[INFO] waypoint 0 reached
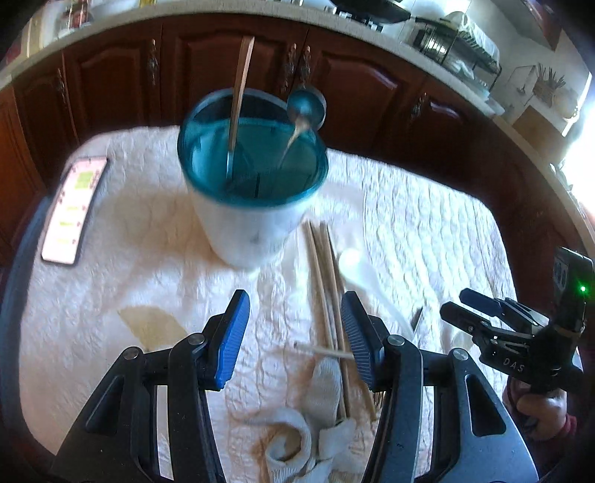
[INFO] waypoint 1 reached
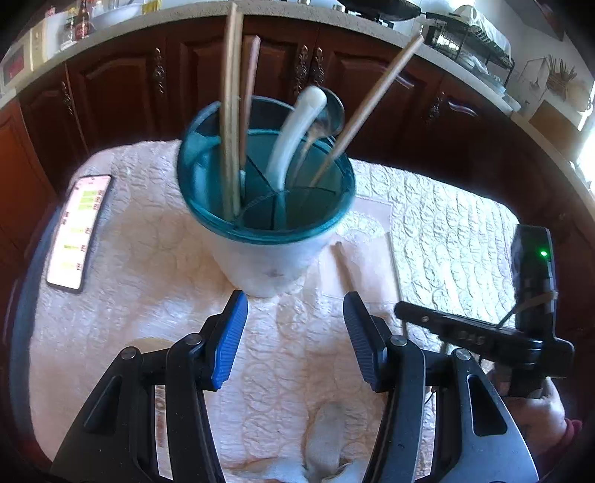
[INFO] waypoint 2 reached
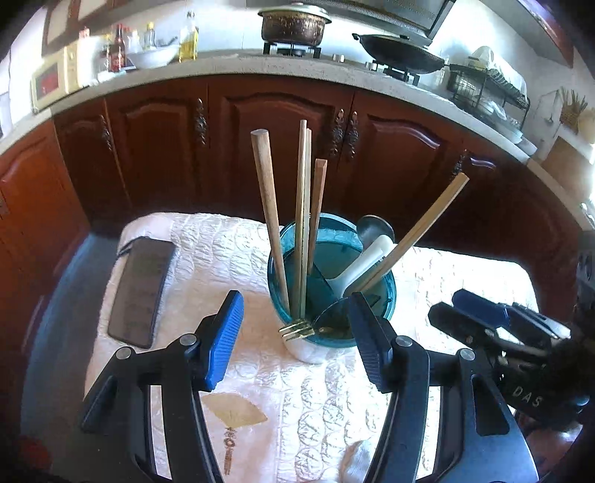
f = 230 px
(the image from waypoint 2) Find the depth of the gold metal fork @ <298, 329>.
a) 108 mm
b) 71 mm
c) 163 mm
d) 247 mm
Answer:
c)
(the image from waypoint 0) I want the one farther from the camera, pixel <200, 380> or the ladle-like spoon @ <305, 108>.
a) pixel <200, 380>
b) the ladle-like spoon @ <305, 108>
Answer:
b)
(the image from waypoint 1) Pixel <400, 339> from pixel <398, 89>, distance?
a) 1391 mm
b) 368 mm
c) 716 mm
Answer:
c)
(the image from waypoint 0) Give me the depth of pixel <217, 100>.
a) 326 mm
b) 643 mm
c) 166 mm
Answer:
c)
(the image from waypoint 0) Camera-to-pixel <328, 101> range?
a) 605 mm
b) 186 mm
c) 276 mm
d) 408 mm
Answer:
a)
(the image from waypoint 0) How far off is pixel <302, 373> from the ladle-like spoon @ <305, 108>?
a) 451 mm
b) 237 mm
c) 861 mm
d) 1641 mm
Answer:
b)
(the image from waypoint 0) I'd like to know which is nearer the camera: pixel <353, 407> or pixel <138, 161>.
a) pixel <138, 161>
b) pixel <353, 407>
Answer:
b)
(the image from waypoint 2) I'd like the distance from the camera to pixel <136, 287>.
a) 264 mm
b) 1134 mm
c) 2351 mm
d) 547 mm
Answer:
a)
